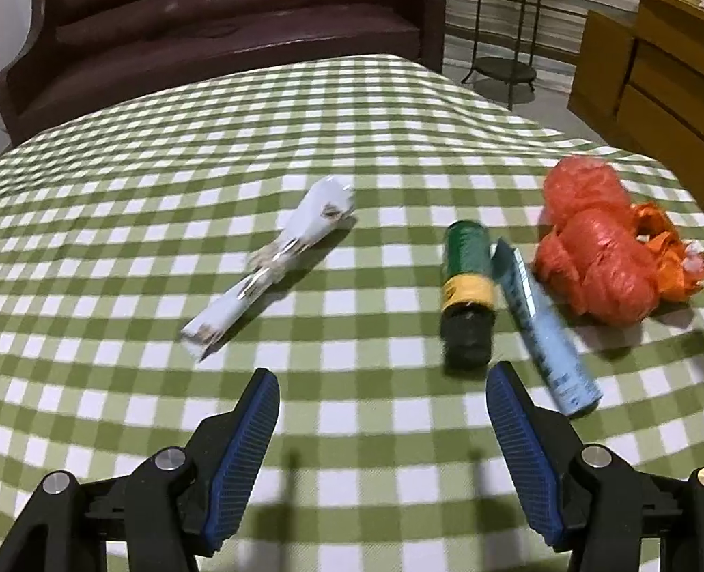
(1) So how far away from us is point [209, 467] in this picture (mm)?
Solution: 75 mm.
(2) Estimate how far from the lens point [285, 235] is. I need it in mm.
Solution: 202 mm.
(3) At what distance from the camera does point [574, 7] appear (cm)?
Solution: 136.3 cm.
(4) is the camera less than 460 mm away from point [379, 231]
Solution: Yes.
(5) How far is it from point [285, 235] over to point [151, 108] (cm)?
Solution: 33.4 cm.
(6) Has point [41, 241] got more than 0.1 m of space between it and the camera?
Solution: Yes.
